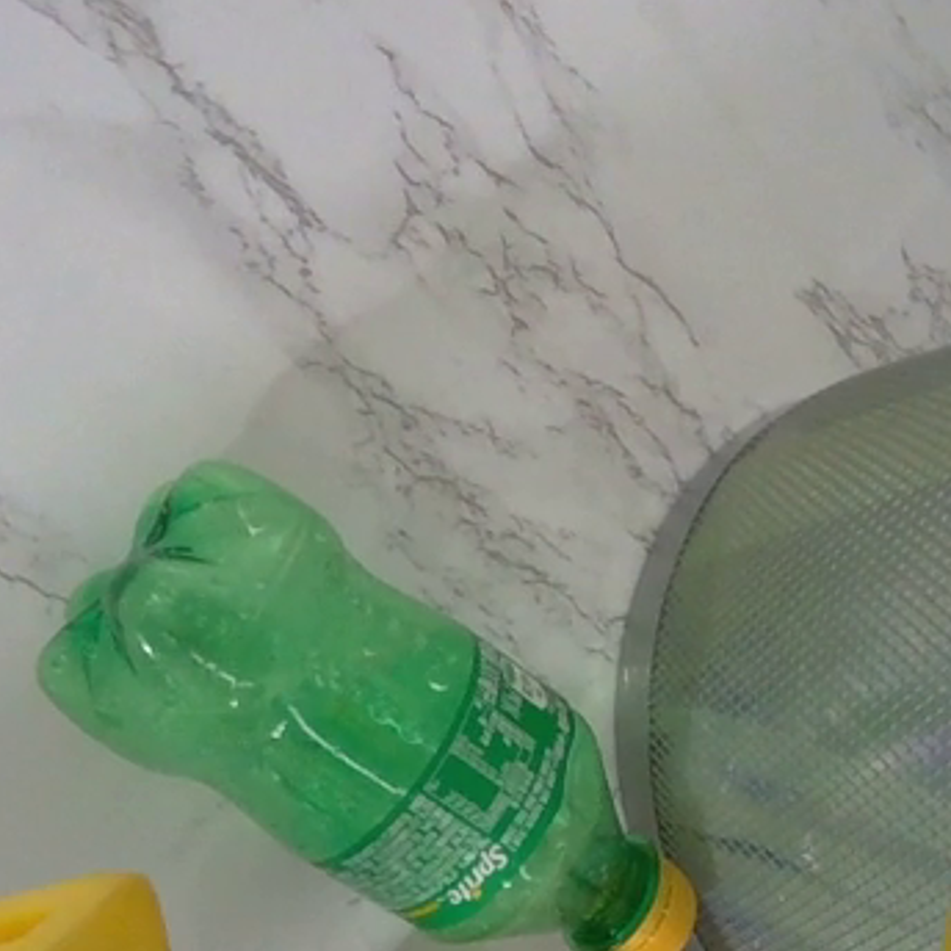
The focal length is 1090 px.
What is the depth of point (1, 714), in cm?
22.9
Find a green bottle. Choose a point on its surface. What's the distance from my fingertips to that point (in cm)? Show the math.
Where the fingertips would meet: at (554, 935), depth ≈ 9.5 cm
Green bottle: at (327, 714), depth ≈ 20.7 cm
Ahead = object depth - fingertip depth = 20.7 - 9.5 = 11.2 cm
Right of the fingertips ≈ -4.2 cm
Down from the fingertips ≈ -0.7 cm
Total distance = √(ahead² + right² + down²) = √(11.2² + (-4.2)² + (-0.7)²) = 12.0 cm
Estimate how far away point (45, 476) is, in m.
0.235
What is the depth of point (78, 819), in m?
0.236
